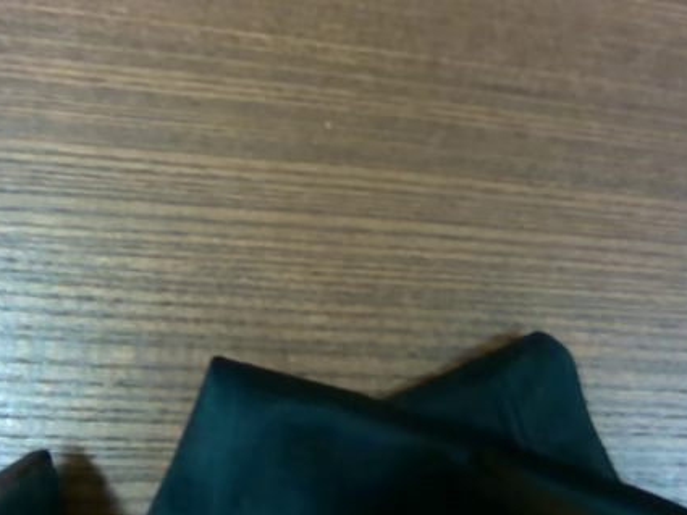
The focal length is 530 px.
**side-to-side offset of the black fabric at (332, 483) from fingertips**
right by 1.4 centimeters

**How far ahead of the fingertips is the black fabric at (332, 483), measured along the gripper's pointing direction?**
0.8 centimeters

